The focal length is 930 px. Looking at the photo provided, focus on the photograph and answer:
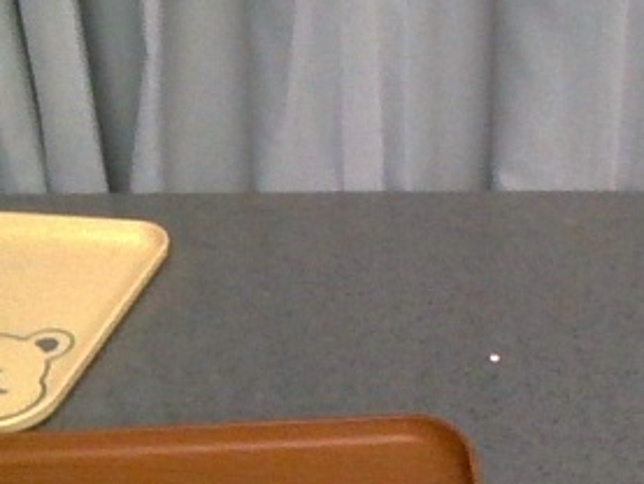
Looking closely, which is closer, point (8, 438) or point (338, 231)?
point (8, 438)

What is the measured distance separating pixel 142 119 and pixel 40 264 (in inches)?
5.37

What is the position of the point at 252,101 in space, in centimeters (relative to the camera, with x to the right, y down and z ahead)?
(-5.0, -10.3, 70.1)

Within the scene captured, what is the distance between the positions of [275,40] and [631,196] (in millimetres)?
292

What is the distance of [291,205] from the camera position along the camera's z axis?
2.354 feet

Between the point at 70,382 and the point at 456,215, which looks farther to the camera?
the point at 456,215

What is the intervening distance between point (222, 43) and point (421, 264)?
0.219 metres

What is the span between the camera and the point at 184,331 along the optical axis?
0.566m

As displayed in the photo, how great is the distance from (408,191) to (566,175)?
0.401ft

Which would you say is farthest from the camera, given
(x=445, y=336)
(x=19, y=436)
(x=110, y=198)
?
(x=110, y=198)

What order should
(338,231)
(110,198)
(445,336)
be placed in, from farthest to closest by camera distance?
(110,198) → (338,231) → (445,336)

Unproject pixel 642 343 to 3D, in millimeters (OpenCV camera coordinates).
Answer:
(189, 59, 532)

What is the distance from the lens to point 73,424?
492mm

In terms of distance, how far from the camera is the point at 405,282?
0.606 m

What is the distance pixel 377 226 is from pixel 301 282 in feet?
0.312

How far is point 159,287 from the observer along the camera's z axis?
61.7 cm

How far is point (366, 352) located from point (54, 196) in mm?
328

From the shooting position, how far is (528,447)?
1.495 feet

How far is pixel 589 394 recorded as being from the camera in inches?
19.35

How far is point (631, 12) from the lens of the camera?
0.618 m

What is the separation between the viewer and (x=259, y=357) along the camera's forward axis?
539 millimetres

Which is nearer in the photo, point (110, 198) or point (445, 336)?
point (445, 336)

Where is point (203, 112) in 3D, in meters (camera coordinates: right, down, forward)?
(-0.088, -0.096, 0.716)
